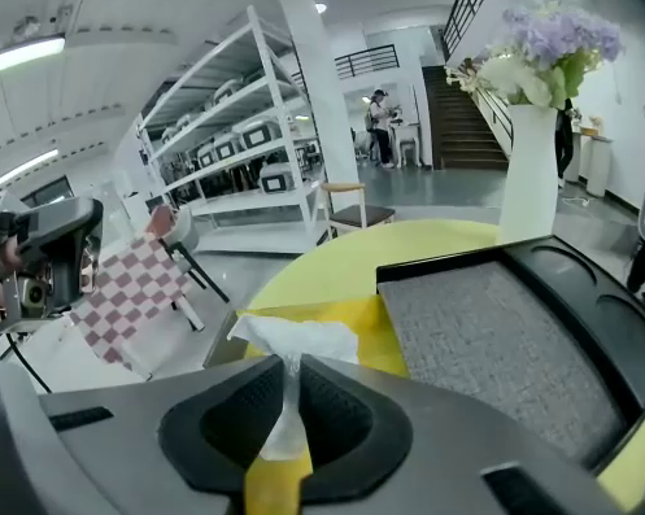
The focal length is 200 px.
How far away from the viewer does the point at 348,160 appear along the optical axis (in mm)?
1710

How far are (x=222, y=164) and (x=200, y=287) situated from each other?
47.42 inches

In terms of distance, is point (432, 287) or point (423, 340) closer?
point (423, 340)

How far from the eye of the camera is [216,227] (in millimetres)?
2817

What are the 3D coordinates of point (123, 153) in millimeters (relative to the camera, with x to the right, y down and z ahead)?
(-4920, -2737, 3074)

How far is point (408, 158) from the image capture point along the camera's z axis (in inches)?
147.51

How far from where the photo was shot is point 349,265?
1.252 ft

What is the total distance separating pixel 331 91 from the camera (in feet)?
4.555

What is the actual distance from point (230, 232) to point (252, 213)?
1.772 ft

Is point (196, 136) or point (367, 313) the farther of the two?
point (196, 136)

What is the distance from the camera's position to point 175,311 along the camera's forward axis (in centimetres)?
141.8

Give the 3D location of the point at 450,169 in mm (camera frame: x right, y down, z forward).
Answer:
(2321, -1540, 3089)

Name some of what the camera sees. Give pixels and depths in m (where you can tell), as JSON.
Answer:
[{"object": "white vase", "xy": [528, 175]}, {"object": "tissue", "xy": [291, 341]}, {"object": "yellow box", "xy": [379, 318], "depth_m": 0.222}]

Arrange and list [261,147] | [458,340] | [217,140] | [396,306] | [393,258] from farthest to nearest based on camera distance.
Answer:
[217,140] > [261,147] > [393,258] > [396,306] > [458,340]

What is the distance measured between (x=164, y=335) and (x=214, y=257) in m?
1.179

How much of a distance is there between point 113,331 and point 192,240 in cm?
79.6

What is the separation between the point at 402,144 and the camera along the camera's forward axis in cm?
358.4

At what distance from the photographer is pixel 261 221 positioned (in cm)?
274.0
